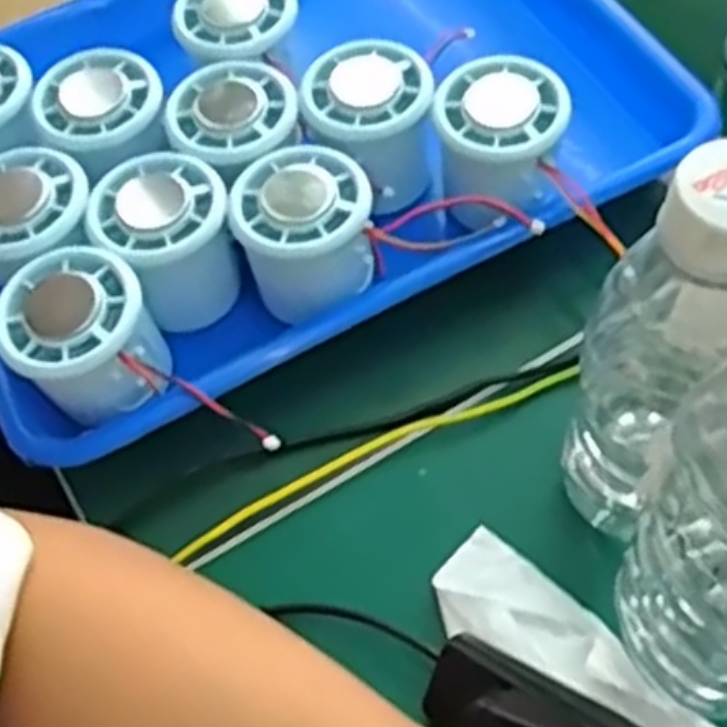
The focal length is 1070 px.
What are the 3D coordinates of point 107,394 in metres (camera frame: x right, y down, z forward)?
(-0.099, 0.012, 0.414)

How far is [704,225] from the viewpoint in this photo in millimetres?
266

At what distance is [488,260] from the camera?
17.50 inches

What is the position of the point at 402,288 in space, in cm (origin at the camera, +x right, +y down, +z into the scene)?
(1.6, -3.1, 43.7)

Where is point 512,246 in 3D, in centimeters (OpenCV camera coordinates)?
(6.2, -4.8, 44.4)

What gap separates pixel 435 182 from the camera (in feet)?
1.509

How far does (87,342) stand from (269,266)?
0.084 metres

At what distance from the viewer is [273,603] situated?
0.400 meters

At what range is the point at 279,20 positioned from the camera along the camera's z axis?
0.482 meters

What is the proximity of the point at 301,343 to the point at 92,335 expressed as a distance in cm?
8.0

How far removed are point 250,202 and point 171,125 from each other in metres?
0.056

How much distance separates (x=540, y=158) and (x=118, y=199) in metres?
0.173

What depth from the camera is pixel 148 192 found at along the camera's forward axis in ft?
1.454

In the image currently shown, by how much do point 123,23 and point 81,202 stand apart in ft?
0.532

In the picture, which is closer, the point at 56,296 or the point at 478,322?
the point at 56,296

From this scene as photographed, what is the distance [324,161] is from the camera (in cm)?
43.7

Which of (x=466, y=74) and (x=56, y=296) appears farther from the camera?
(x=466, y=74)

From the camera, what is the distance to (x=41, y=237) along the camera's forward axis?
0.427m

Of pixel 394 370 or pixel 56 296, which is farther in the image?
pixel 394 370

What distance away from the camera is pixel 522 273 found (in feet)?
1.479

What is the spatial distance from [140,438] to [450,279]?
14.1 centimetres
